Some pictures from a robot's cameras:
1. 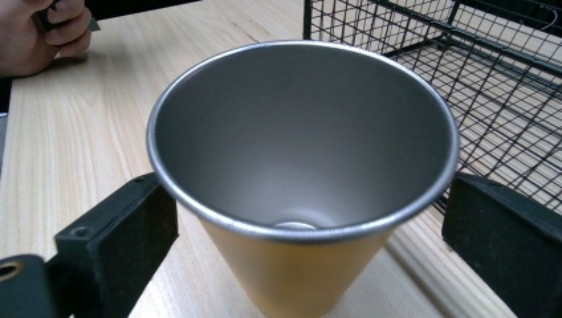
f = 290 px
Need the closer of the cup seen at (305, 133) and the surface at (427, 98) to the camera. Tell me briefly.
The surface at (427, 98) is nearer.

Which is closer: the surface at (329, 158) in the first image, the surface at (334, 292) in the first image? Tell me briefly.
I'd say the surface at (334, 292) in the first image.

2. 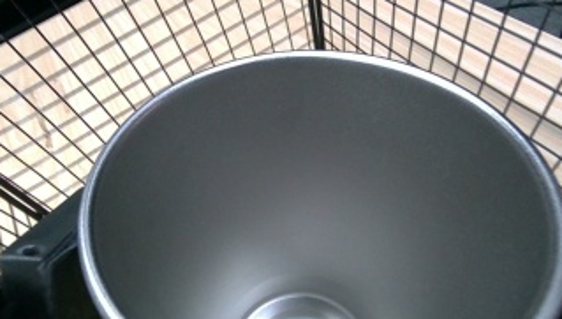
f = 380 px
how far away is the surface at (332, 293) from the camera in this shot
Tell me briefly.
11.9 cm or so.

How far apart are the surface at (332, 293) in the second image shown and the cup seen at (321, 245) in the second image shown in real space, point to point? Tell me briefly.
Just about 1.8 cm.

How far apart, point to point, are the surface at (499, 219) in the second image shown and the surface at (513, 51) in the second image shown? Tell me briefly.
About 23.9 cm.

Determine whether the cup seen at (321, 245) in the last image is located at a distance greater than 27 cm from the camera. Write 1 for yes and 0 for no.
0

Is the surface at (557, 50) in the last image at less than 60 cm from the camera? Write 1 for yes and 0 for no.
1

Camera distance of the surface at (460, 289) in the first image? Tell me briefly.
Maybe 15.6 cm.

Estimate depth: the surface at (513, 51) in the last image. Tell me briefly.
Depth: 26.8 cm.

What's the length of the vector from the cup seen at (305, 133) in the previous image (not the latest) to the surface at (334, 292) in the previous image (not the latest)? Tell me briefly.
That's roughly 6.8 cm.

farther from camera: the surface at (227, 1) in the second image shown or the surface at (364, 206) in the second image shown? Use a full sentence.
The farther one is the surface at (227, 1) in the second image shown.

